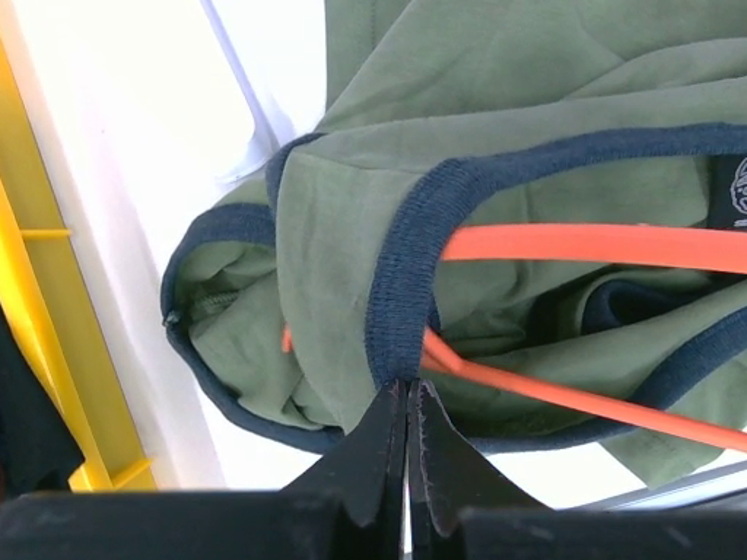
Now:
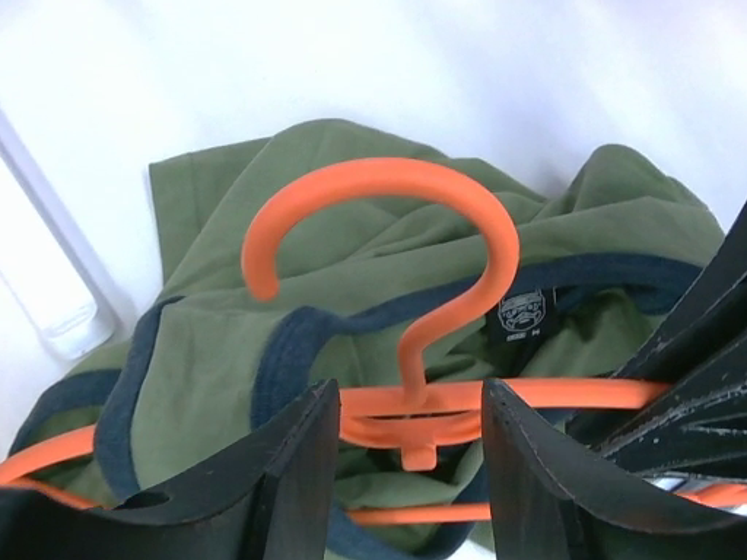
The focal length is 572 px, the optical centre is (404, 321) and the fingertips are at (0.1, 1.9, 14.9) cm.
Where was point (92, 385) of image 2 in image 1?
[240, 219]
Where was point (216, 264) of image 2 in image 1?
[386, 96]
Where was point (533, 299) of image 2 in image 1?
out of view
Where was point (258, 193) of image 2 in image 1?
[449, 6]
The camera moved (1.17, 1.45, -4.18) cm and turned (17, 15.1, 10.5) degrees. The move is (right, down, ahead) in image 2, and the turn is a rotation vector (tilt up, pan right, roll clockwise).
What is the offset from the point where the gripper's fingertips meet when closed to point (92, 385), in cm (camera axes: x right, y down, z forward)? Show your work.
In image 1: (240, 219)
Lens distortion: small
Corrected for the turn = (240, 219) rotated by (-17, -15.1, -10.5) degrees = (57, 439)
Disparity in y = 439 - 385 = 54 px
Pixels from centre = 439 - 321 = 118 px
Depth = (focal length · move down - pixels from centre · move ahead) / disparity = (572 · 1.45 - 118 · (-4.18)) / 54 = (829.4 - (-493.24)) / 54 = 1322.64 / 54 = 24.5 cm
Right of the camera = (x - centre x) · depth / focal length = (92 - 404) · 24.5 / 572 = -13.4 cm
Down from the camera = (y - centre y) · depth / focal length = (385 - 321) · 24.5 / 572 = 2.7 cm
Offset = (right, down, depth) - fingertips = (-13.4, 2.7, 24.5) - (0.1, 1.9, 14.9) = (-13.5, 0.8, 9.6) cm
Would the fingertips close on that exact spot? no
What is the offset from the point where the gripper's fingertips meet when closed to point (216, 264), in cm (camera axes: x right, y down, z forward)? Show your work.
In image 1: (386, 96)
Lens distortion: small
Corrected for the turn = (386, 96) rotated by (-17, -15.1, -10.5) degrees = (211, 290)
Disparity in y = 290 - 264 = 26 px
Pixels from centre = 290 - 321 = -31 px
Depth = (focal length · move down - pixels from centre · move ahead) / disparity = (572 · 1.45 - (-31) · (-4.18)) / 26 = (829.4 - 129.58) / 26 = 699.82 / 26 = 26.9 cm
Right of the camera = (x - centre x) · depth / focal length = (216 - 404) · 26.9 / 572 = -8.8 cm
Down from the camera = (y - centre y) · depth / focal length = (264 - 321) · 26.9 / 572 = -2.7 cm
Offset = (right, down, depth) - fingertips = (-8.8, -2.7, 26.9) - (0.1, 1.9, 14.9) = (-8.9, -4.6, 12.0) cm
Would the fingertips close on that exact spot? no
